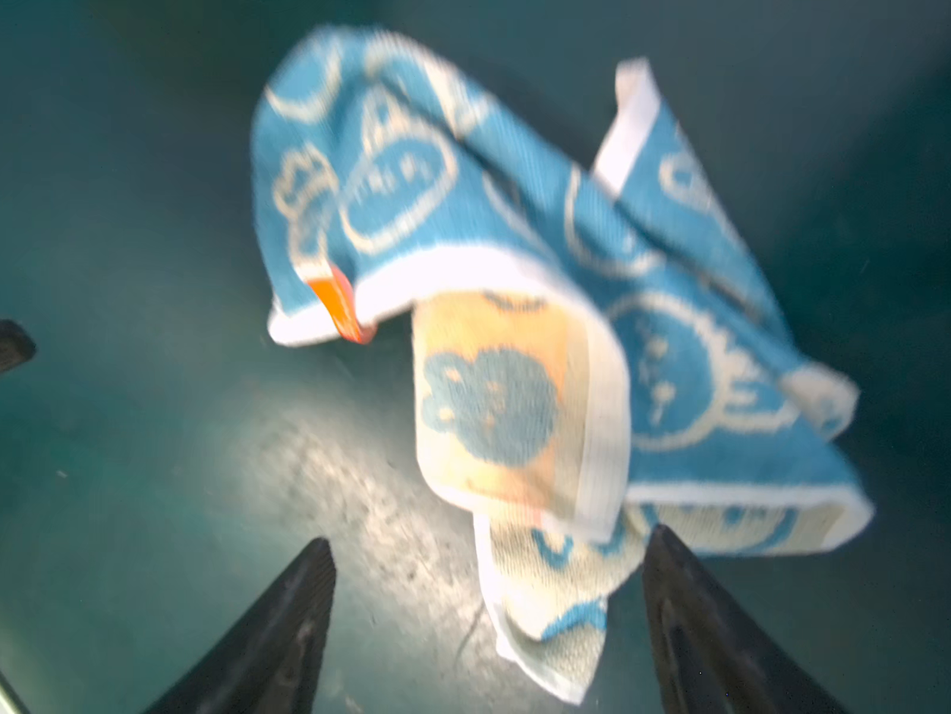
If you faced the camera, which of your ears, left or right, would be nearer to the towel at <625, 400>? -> Left
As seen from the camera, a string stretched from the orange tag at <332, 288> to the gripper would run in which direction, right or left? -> Right
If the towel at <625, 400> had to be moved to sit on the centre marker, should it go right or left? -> Left
